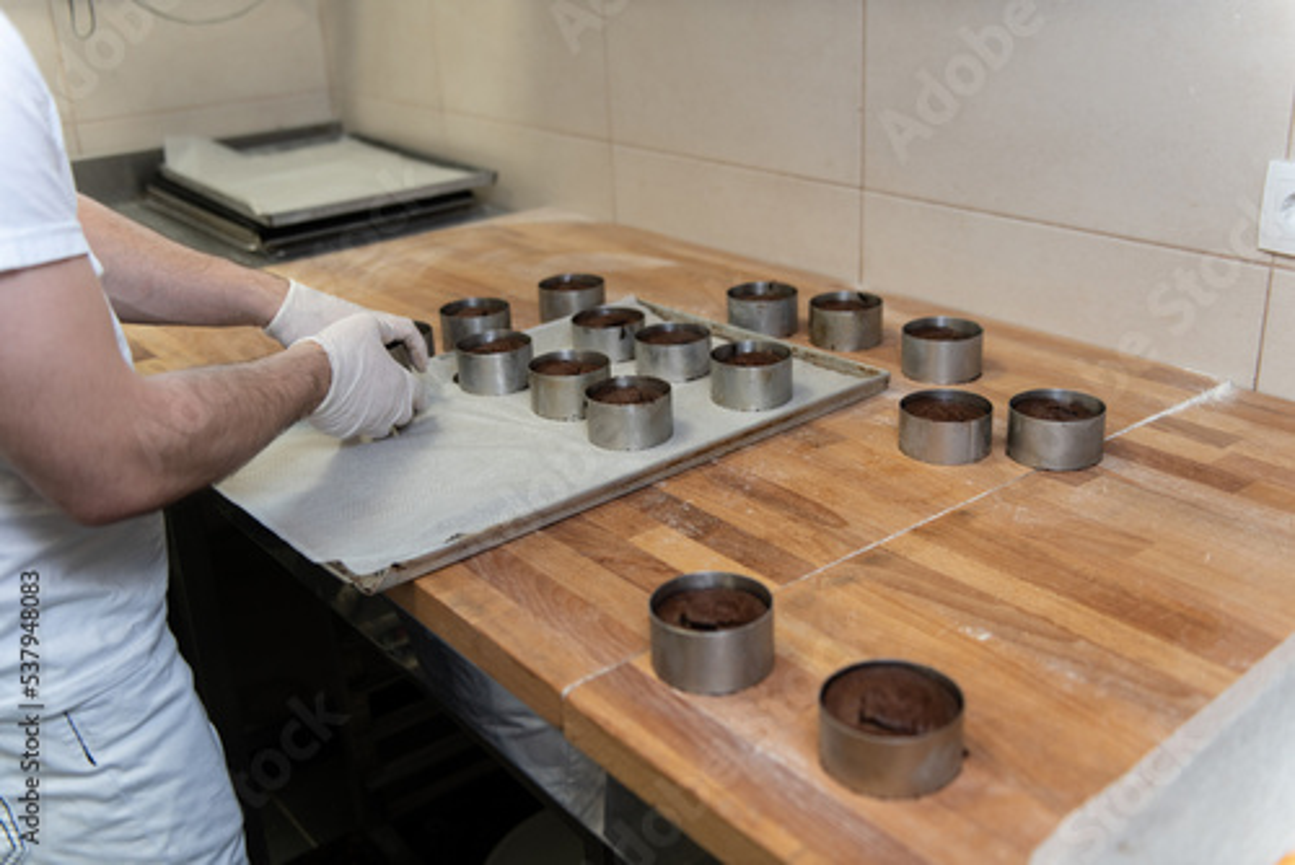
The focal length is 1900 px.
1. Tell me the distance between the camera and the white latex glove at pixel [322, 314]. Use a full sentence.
The camera is 1.69m from the white latex glove at pixel [322, 314].
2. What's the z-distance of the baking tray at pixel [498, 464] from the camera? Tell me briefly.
Somewhere near 1.54m.
